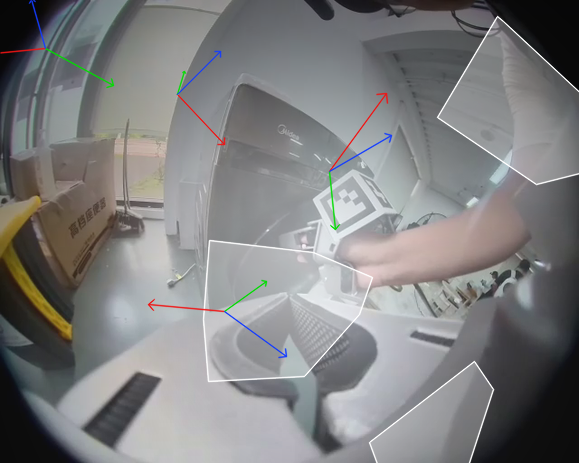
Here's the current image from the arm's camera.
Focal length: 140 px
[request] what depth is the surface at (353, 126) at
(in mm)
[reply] 1159
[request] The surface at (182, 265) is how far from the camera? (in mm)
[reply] 744
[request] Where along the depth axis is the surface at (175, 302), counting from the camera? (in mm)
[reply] 549
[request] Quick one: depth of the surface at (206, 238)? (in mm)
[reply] 246
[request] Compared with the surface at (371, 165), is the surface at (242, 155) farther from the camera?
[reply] nope
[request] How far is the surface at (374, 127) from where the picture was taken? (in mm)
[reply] 1304
